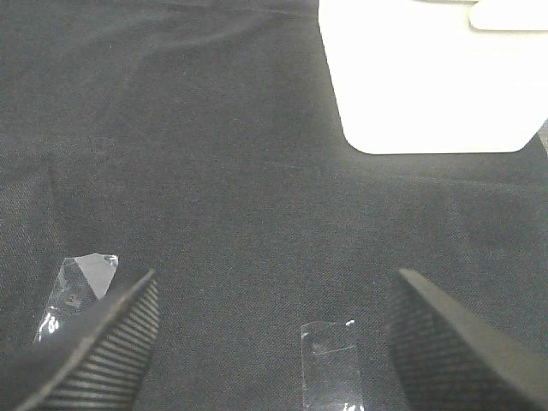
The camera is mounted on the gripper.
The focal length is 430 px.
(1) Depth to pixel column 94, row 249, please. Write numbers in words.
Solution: thirty-seven centimetres
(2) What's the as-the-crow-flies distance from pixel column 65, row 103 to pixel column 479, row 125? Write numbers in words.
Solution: forty-four centimetres
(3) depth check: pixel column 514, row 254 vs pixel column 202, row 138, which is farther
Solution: pixel column 202, row 138
